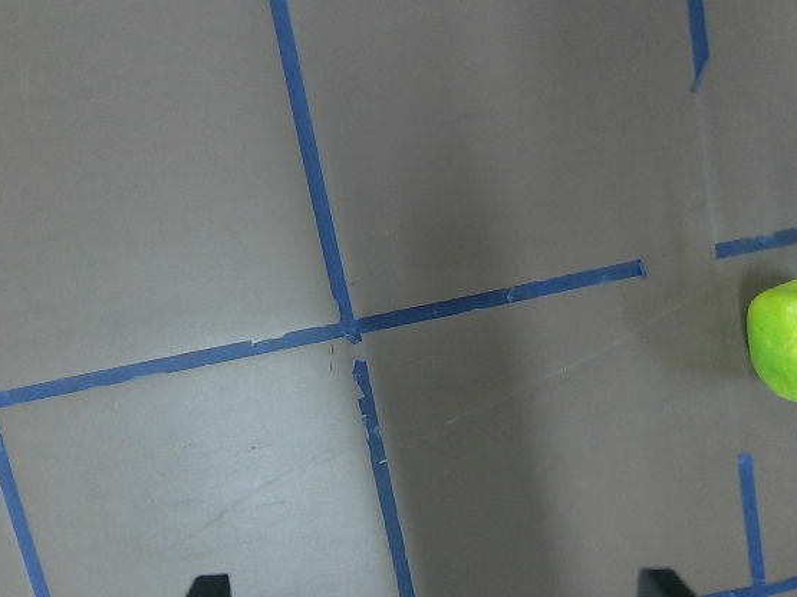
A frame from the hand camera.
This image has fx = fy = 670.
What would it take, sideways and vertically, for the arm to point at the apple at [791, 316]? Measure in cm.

right: 22.4, then up: 4.9

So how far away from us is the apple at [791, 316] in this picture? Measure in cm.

38.4

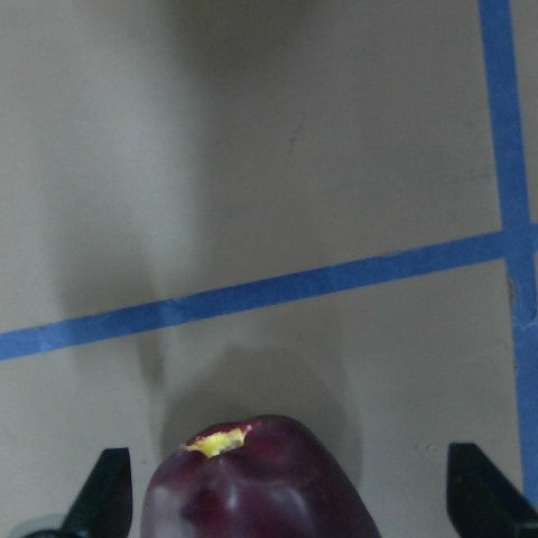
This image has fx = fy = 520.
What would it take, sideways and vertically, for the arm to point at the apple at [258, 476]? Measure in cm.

left: 0.8, then down: 0.6

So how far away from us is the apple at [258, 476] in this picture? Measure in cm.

16.1

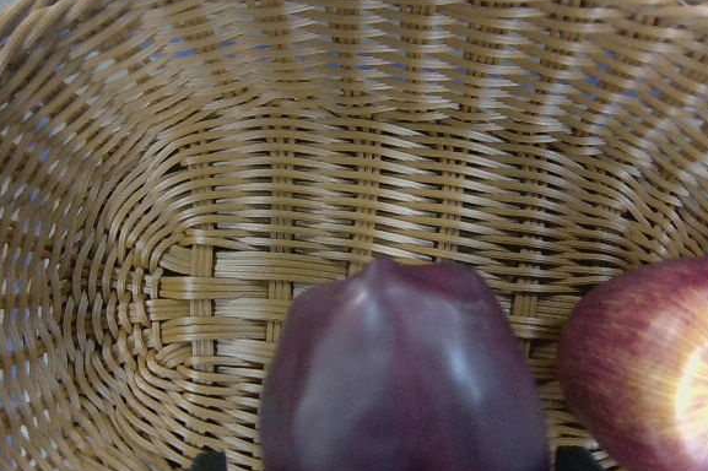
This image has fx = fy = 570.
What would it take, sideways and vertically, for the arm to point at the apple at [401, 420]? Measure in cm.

right: 0.2, then up: 2.1

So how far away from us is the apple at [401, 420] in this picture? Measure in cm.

13.8

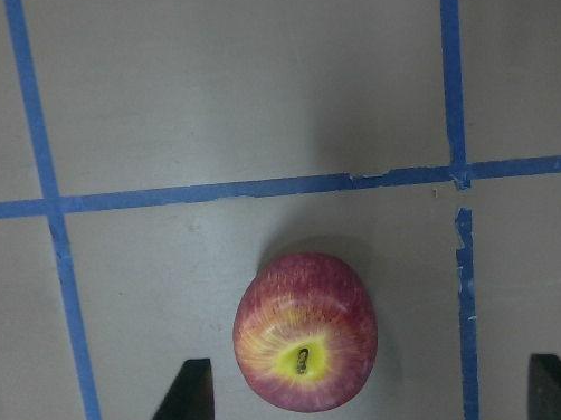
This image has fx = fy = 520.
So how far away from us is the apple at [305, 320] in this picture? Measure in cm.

25.1

